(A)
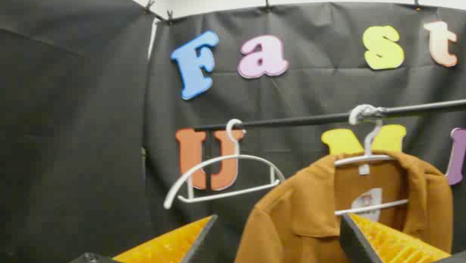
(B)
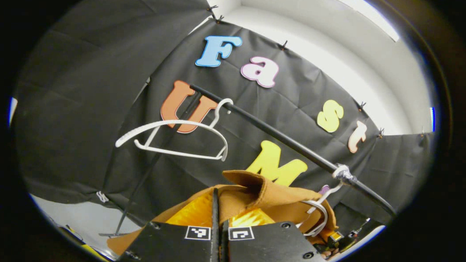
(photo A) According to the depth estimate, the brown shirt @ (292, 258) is 0.325 m from the camera.
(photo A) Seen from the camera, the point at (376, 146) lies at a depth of 0.794 m.
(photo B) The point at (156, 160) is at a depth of 0.383 m.
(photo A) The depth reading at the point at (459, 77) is 0.621 m.
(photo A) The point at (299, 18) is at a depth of 0.995 m.
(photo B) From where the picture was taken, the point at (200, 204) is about 0.099 m away.
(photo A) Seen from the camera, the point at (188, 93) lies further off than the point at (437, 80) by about 0.468 m.
